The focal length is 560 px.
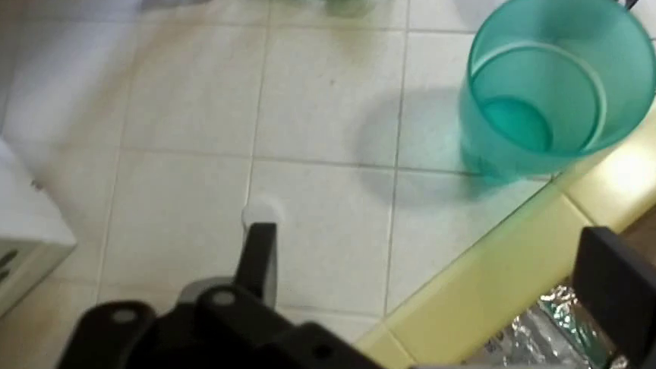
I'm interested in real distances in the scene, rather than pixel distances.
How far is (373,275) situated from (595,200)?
0.161m

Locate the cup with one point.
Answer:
(556, 80)

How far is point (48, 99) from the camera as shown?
0.458 meters

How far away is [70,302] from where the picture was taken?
42.7 cm

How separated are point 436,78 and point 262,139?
0.139 m

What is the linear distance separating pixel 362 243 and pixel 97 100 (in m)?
0.245

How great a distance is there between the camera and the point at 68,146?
1.471 ft

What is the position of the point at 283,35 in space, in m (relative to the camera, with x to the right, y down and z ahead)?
(-0.035, -0.118, 0.439)

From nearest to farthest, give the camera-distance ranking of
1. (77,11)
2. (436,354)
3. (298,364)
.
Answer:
(298,364)
(436,354)
(77,11)

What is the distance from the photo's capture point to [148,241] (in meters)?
0.426

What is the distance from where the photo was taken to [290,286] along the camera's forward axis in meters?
0.406

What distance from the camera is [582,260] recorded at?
15.8 centimetres

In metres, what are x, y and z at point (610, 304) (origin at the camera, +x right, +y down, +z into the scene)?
(0.072, 0.031, 0.144)

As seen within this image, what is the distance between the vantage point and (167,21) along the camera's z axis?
0.455 meters

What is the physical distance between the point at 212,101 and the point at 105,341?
0.355 metres

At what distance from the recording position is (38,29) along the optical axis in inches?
18.50

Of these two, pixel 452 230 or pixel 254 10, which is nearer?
pixel 452 230

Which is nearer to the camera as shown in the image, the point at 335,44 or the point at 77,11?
the point at 335,44
